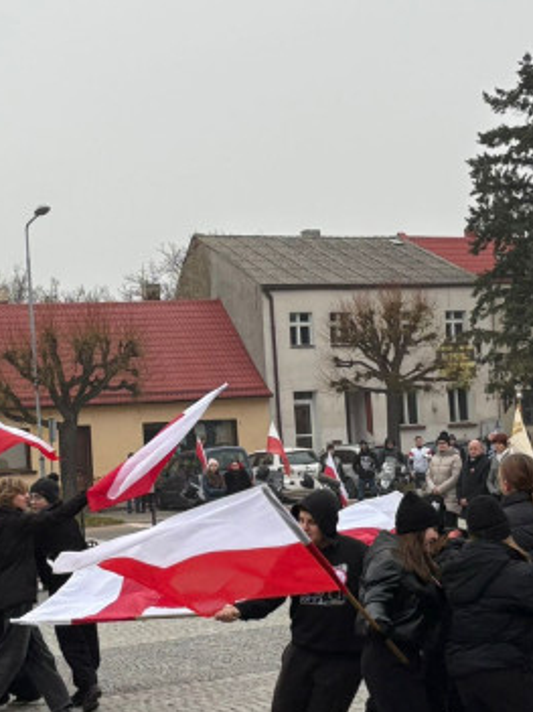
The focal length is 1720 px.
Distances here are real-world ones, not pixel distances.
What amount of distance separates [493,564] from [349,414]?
185 feet

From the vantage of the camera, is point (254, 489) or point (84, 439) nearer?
point (254, 489)

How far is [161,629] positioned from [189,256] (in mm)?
51427

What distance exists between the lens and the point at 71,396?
5689 centimetres

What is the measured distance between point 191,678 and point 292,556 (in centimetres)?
690

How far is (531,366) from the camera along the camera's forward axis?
56.0m

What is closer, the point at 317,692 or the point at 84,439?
the point at 317,692

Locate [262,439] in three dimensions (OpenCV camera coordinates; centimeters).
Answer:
(-15, 297, 6212)

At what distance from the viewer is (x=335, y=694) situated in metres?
9.19

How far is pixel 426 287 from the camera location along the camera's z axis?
222 feet

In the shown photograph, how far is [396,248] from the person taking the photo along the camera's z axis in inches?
2790

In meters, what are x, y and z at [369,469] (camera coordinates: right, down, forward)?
(2.47, 2.72, 41.83)

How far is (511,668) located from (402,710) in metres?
0.72

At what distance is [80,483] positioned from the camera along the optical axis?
5637 cm

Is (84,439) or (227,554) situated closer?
(227,554)

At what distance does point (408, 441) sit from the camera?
65169 millimetres

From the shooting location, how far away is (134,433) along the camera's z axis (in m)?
59.8

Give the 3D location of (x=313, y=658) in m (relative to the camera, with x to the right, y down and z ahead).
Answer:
(0.25, 1.61, 9.31)

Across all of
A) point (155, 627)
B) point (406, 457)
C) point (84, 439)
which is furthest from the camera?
point (84, 439)

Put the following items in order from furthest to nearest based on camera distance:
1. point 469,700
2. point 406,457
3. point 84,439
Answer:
point 84,439 → point 406,457 → point 469,700

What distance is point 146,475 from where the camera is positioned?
1185 cm

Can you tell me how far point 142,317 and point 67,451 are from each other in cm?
957

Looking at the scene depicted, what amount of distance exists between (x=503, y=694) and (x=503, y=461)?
4.01 feet
